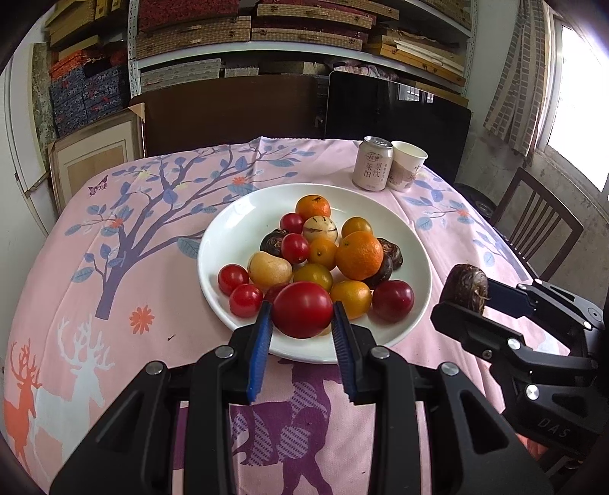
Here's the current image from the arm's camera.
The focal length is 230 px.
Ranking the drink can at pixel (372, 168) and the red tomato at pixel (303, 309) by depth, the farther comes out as the drink can.
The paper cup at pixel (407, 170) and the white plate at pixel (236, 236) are 0.319 meters apart.
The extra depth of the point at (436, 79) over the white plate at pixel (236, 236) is 0.678 meters.
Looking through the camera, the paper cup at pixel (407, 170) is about 0.379 meters away.
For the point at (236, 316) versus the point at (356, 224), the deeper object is the point at (356, 224).
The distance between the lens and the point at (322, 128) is 1.058 meters.
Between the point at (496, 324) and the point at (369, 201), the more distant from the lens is the point at (369, 201).
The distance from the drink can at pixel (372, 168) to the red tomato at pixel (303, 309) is 0.340 meters.
